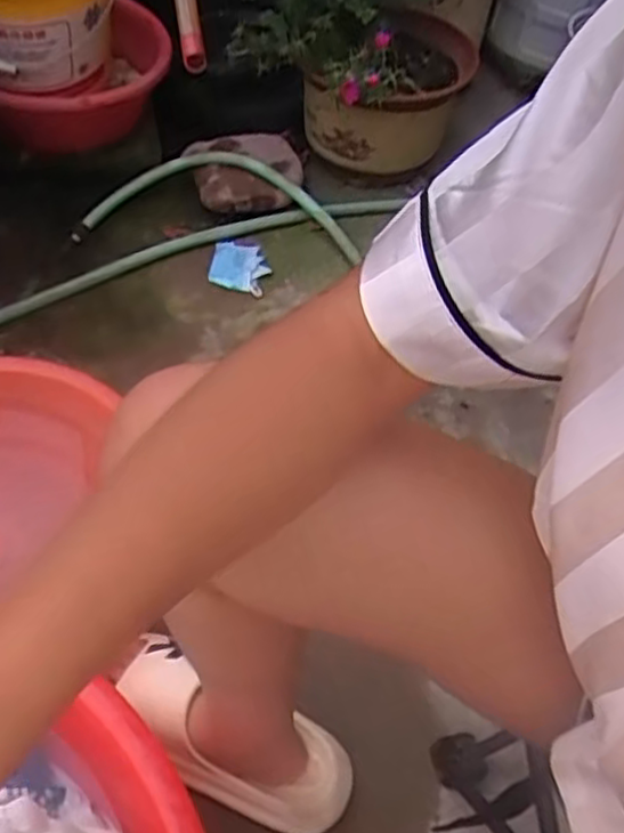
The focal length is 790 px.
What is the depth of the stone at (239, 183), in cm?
124.3
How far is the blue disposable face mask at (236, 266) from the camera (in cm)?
115.5
